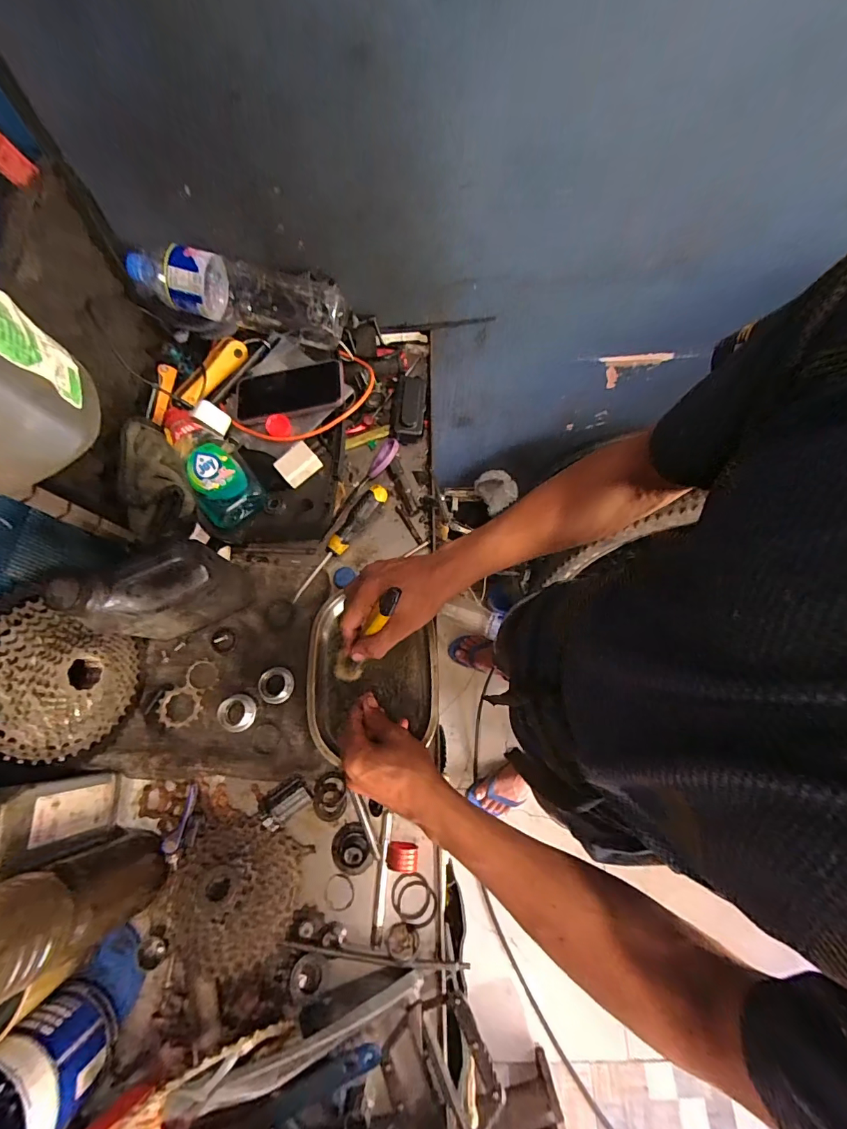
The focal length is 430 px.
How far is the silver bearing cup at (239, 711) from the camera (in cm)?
52.2
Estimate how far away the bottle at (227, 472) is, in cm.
55.1
